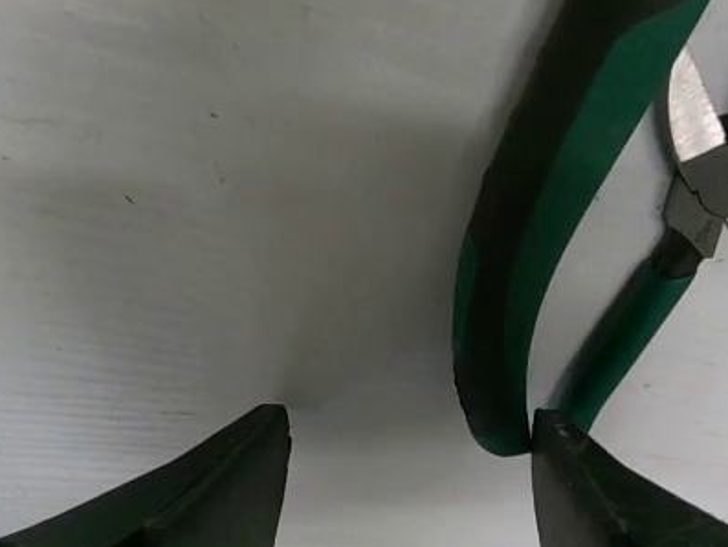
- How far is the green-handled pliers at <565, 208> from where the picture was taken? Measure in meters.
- 0.114 m
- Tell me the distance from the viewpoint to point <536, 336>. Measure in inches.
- 5.7 in
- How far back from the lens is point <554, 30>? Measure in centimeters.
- 10.4 cm
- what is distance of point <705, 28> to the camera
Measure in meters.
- 0.107 m
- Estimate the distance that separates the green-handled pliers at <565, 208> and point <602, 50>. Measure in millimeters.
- 25 mm
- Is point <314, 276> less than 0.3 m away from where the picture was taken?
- yes
